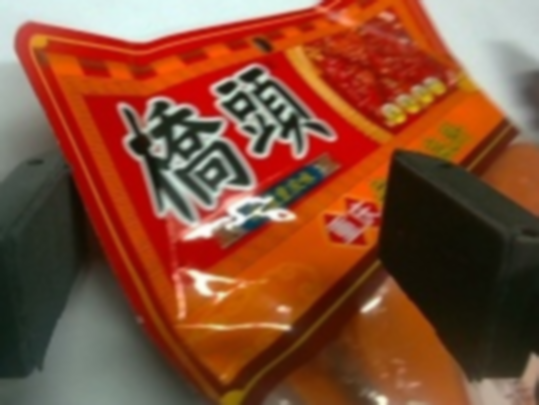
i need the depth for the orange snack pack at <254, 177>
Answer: around 12.3 centimeters
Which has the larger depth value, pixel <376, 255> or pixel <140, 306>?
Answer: pixel <376, 255>
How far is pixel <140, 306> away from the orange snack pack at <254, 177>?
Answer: around 4.8 centimeters
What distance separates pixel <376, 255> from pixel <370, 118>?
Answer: around 5.7 centimeters
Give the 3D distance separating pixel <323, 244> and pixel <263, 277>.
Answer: around 2.0 centimeters
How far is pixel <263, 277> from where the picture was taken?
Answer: around 10.5 centimeters
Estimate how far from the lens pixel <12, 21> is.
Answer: around 11.8 centimeters
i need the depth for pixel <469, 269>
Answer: around 8.3 centimeters
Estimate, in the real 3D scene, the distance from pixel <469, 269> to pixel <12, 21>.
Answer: around 12.1 centimeters
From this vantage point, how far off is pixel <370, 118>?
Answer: around 16.1 centimeters
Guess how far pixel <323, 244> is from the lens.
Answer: around 11.8 centimeters
